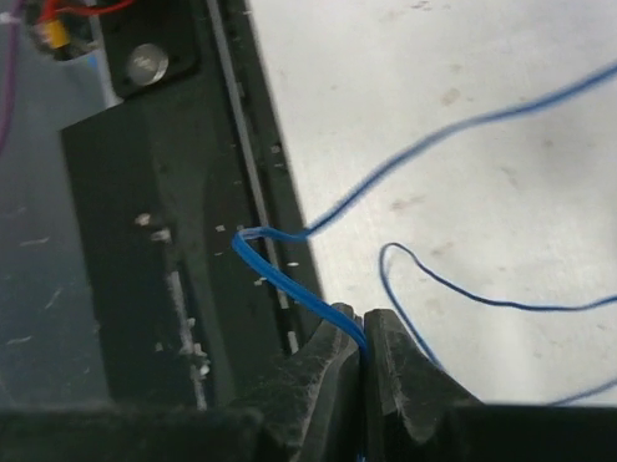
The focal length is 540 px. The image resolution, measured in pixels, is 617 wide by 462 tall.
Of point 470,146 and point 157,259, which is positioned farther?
point 157,259

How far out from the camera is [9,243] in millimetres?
430

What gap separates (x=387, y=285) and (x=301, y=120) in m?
0.120

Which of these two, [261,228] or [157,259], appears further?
[157,259]

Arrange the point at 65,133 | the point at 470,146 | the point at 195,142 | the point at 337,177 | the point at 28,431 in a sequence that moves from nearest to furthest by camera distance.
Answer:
the point at 28,431 < the point at 470,146 < the point at 337,177 < the point at 195,142 < the point at 65,133

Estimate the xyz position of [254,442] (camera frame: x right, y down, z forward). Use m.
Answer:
(-0.004, 0.016, 0.040)

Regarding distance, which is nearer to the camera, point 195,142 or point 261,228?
point 261,228

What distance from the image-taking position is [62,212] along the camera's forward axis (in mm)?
414

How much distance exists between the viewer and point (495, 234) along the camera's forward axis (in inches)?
11.74

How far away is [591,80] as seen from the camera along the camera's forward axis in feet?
0.940

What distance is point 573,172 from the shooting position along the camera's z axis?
0.285 m

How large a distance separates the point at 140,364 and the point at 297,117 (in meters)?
0.195

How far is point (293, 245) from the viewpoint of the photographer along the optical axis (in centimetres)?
34.5

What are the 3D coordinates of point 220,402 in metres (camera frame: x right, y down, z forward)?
(-0.055, 0.110, 0.349)

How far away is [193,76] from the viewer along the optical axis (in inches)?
15.05

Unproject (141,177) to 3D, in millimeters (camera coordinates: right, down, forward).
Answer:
(-113, -36, 390)

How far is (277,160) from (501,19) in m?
0.161

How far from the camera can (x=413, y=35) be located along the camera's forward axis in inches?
12.97

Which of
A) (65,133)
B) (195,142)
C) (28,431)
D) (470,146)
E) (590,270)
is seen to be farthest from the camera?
(65,133)

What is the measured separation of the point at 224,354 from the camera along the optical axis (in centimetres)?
35.1

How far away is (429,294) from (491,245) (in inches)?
1.79

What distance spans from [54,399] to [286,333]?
183 mm

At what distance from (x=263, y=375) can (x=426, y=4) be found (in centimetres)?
25.0
